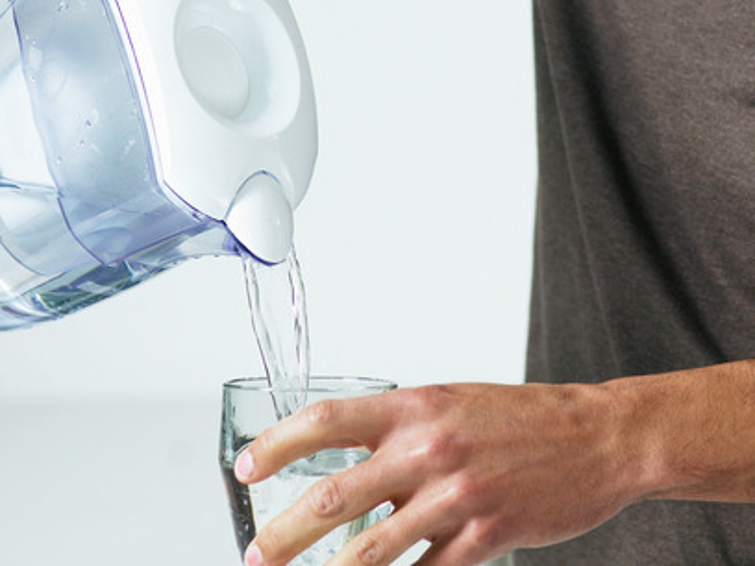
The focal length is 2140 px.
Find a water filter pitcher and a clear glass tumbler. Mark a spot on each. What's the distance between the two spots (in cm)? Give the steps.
Water filter pitcher: pixel (104, 113), depth ~ 105.0 cm
Clear glass tumbler: pixel (297, 476), depth ~ 106.5 cm
Difference across the image ~ 20.3 cm
Depth difference = 106.5 - 105.0 = 1.5 cm
Total distance = sqrt(difference across the image**2 + depth difference**2) = sqrt(20.3**2 + 1.5**2) = 20.4 cm
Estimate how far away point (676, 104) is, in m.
1.39
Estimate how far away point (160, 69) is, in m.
1.01
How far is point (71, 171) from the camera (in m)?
1.07
